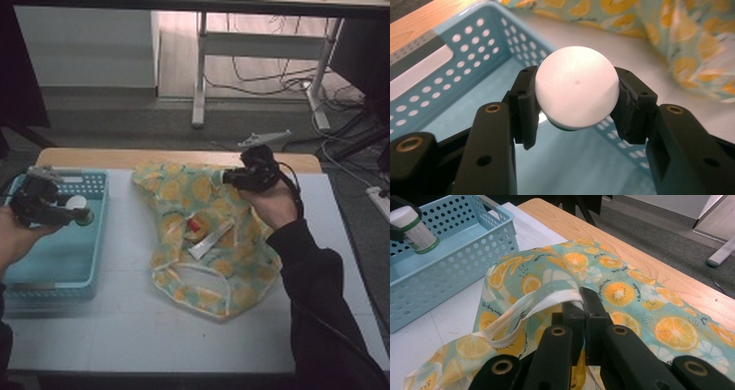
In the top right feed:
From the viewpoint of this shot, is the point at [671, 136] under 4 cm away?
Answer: No.
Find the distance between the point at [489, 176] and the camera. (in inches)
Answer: 1.9 in.
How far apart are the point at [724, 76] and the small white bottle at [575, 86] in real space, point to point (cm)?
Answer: 25.9 cm.
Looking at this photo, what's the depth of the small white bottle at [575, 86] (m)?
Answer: 0.094 m.
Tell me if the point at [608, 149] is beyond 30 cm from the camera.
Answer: No.
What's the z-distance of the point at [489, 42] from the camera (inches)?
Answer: 8.4 in.
